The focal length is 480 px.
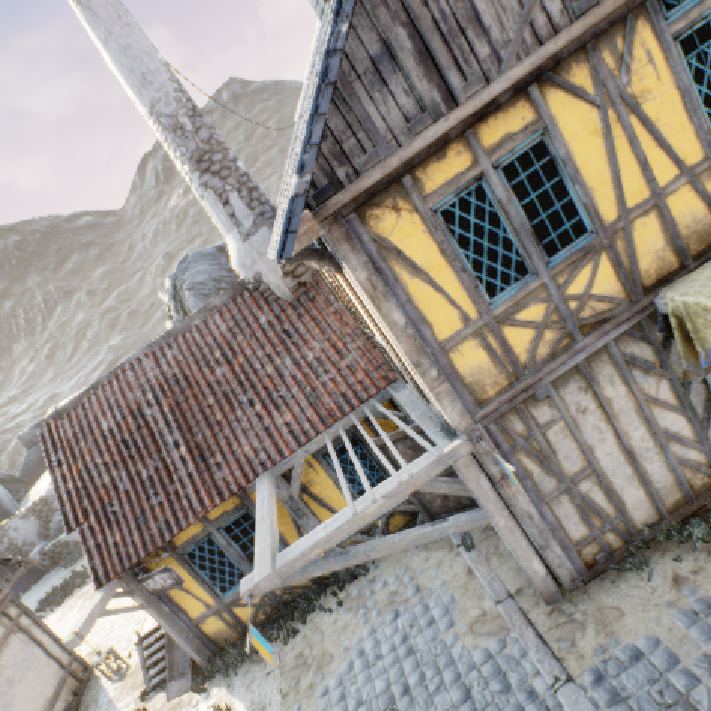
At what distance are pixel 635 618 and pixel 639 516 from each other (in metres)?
1.28

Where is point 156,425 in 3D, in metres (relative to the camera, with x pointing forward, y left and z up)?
(9.04, 3.90, -1.37)

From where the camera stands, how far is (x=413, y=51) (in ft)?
15.2

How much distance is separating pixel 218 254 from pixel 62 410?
9.88m

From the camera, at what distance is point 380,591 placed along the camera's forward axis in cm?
863

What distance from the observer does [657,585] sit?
621 cm

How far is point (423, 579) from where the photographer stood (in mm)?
8314

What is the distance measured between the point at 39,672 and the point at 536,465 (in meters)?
12.1

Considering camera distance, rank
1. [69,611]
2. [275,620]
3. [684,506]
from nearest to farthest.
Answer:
[684,506] < [275,620] < [69,611]

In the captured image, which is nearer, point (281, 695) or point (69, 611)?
point (281, 695)

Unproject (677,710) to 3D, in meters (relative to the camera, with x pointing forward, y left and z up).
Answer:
(5.07, -3.23, -3.60)

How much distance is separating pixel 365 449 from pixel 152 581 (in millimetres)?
4541

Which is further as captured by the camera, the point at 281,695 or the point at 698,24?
the point at 281,695

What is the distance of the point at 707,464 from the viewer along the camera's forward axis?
668 centimetres

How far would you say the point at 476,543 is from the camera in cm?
837

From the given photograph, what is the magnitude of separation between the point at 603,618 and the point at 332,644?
4372mm

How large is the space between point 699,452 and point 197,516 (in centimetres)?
762

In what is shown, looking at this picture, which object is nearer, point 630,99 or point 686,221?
point 630,99

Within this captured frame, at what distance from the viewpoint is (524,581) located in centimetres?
725

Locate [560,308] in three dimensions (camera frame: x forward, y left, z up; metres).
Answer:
(5.73, -2.32, 0.53)

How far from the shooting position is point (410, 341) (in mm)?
5521

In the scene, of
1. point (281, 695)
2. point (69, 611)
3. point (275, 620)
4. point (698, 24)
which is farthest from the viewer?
point (69, 611)

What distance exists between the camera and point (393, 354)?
261 inches
